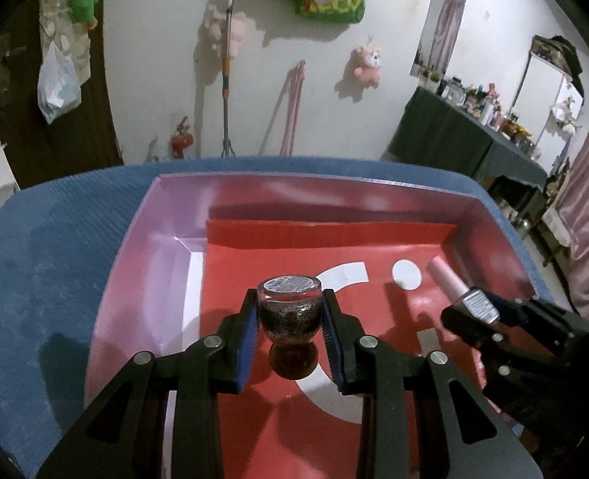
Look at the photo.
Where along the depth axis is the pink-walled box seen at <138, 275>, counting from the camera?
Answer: 12.0 centimeters
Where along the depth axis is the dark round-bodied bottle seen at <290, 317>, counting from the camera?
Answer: 9.8 centimeters
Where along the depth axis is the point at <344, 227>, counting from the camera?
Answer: 19.9 centimeters
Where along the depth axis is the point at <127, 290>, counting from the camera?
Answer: 10.6 centimeters
